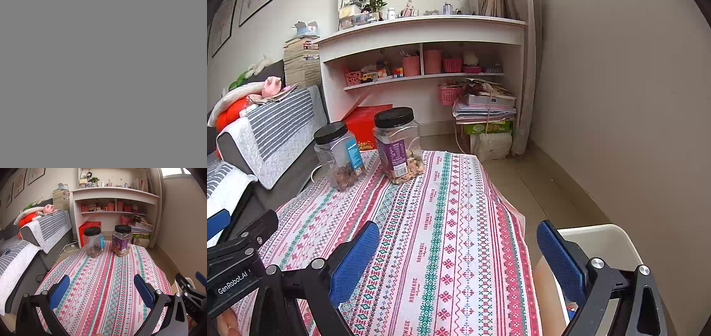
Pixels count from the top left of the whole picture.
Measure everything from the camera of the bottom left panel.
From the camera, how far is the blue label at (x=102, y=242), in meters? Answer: roughly 0.457 m
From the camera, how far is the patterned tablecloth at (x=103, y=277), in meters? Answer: roughly 0.348 m
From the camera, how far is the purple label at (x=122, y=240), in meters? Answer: roughly 0.402 m
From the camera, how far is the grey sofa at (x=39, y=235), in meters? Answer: roughly 0.504 m
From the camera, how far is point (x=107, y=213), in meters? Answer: roughly 1.147 m
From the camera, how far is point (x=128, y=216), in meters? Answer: roughly 1.080 m
